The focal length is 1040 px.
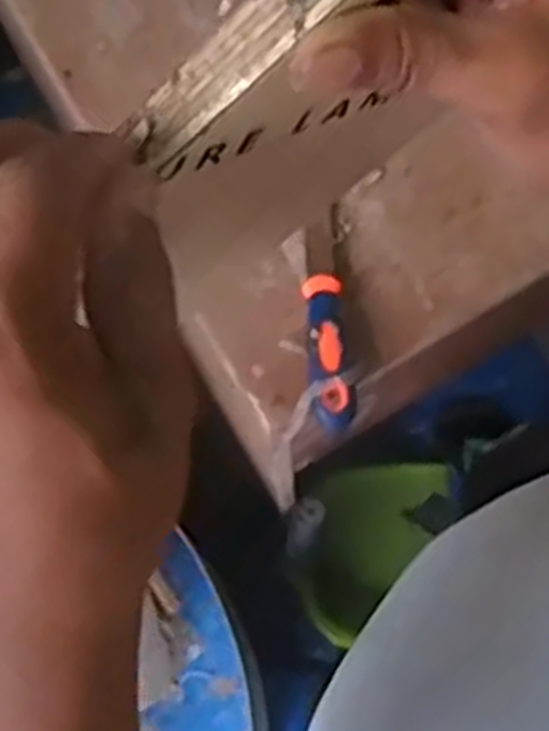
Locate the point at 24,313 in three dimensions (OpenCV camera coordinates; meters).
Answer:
(-0.057, -0.012, 0.239)

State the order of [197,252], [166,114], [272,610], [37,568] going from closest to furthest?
[37,568] → [166,114] → [197,252] → [272,610]

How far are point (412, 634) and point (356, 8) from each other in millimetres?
218

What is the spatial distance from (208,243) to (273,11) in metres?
0.451

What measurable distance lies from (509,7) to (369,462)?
115.1 cm

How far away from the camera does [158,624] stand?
4.573 feet

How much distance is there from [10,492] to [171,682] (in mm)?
1200

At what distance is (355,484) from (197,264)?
71.2 cm

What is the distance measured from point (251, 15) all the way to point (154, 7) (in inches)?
20.85

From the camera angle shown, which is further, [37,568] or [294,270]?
[294,270]

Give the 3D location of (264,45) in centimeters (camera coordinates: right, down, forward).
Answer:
(-0.3, -8.6, 27.5)

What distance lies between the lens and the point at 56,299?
0.247 m

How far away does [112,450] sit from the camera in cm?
25.2

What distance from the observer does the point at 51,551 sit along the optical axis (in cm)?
25.5

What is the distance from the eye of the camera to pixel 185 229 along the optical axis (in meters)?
0.718

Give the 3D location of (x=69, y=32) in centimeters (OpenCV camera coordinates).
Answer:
(-15.3, -24.8, 76.5)

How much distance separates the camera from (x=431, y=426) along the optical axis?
1.441m

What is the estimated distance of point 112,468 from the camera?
0.252 m

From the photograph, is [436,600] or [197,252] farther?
[197,252]

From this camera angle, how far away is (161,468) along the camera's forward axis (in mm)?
267

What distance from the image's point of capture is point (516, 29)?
27.1 centimetres

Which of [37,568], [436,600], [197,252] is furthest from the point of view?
[197,252]
